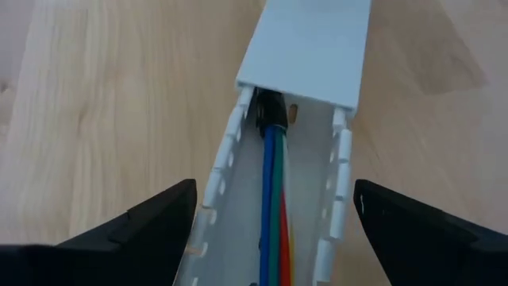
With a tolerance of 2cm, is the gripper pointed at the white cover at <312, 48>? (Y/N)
N
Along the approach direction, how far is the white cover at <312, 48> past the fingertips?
3.5cm
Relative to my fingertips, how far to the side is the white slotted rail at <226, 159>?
2.2cm to the left
